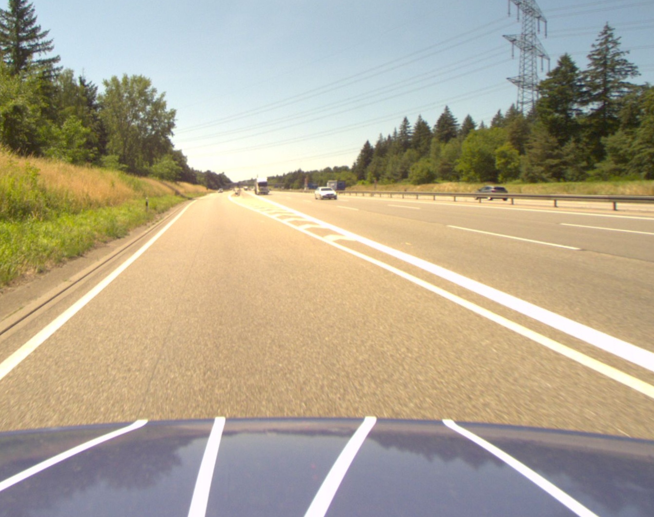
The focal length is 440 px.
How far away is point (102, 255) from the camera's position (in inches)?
411

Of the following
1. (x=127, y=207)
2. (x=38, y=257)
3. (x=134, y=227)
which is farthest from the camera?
(x=127, y=207)

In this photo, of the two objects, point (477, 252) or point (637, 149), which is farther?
point (637, 149)

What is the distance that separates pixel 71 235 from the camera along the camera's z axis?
11200 millimetres

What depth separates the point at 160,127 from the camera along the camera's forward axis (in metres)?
65.9

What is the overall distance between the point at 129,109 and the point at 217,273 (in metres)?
70.7

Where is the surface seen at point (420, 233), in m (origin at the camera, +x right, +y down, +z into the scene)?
(2.73, -0.87, 15.25)

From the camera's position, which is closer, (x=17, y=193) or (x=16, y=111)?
(x=17, y=193)

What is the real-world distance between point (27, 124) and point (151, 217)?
11.8 m

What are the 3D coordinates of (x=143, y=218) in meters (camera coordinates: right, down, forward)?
(-8.95, -1.81, 20.10)

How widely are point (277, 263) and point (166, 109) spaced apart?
71.4 metres

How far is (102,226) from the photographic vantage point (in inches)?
540

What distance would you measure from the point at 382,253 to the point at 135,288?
627 cm

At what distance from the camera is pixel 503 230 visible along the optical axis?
53.0 ft

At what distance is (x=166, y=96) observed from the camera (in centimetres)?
6820

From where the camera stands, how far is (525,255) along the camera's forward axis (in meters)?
11.0

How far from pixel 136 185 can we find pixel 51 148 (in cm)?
753

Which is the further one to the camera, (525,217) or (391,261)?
(525,217)

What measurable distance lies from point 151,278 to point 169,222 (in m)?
13.3

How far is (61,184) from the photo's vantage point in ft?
48.3

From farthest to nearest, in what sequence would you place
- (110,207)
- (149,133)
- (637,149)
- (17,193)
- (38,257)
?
(637,149) > (149,133) > (110,207) > (17,193) > (38,257)

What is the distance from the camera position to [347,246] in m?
12.4

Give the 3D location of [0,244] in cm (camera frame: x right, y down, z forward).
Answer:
(-652, -19, 769)
